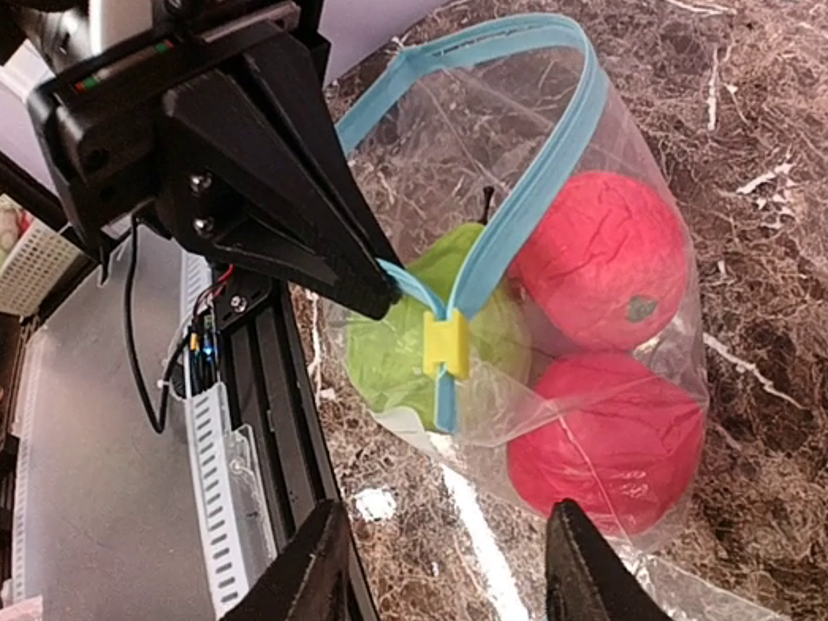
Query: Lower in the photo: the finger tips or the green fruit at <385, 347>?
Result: the finger tips
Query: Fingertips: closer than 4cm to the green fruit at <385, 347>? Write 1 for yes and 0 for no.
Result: 0
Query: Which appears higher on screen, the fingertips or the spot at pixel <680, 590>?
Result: the fingertips
